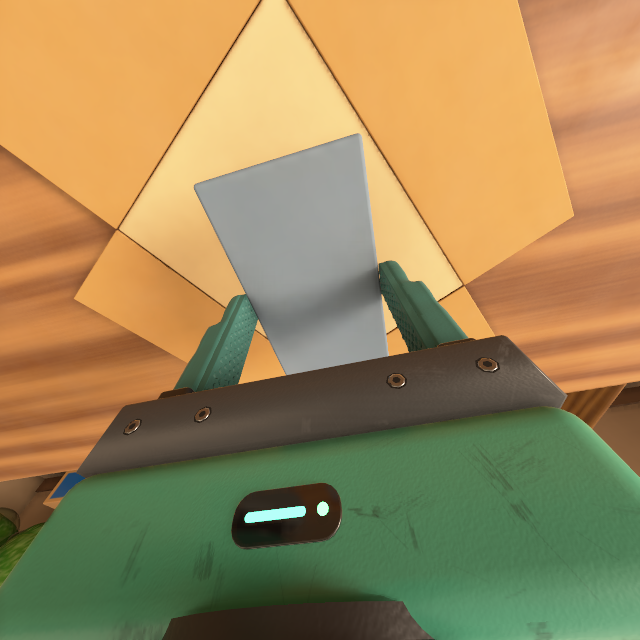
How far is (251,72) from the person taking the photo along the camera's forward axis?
0.439 feet

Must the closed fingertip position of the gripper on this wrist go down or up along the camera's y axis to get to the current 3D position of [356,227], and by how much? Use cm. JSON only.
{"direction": "up", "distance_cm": 3.1}

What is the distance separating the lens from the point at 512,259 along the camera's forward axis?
205mm

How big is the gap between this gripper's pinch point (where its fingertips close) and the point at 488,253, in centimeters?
15.0

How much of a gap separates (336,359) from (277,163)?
0.126m

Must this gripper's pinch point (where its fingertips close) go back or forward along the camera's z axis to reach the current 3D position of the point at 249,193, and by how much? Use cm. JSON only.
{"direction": "back", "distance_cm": 3.6}

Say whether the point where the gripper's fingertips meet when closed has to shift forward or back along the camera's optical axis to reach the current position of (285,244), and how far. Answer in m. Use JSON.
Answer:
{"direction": "back", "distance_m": 0.022}

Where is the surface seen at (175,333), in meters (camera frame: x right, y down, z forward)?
(-0.138, 0.013, 0.234)

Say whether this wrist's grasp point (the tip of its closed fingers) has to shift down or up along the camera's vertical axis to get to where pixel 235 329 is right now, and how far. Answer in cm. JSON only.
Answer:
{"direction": "down", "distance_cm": 2.2}

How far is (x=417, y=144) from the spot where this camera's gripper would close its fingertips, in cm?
11.3

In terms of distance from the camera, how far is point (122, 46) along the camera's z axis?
12.6cm

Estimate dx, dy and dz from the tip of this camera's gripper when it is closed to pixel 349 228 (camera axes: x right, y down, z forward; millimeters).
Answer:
(19, -30, -25)

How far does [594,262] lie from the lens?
208 mm

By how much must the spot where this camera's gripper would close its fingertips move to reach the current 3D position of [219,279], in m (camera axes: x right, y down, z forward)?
(-0.080, -0.017, 0.053)

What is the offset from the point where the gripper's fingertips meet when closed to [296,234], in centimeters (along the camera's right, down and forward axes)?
(-0.9, -2.7, -2.4)

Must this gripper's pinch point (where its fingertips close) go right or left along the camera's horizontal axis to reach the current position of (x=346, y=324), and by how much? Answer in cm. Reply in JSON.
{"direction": "right", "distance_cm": 2.1}

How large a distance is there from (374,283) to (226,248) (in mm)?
85

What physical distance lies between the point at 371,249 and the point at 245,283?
0.242 ft

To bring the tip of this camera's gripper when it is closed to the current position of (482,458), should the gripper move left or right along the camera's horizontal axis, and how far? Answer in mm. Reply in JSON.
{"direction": "right", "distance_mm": 31}

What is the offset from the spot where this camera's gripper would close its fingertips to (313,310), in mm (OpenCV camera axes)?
(-1, 11, 3)
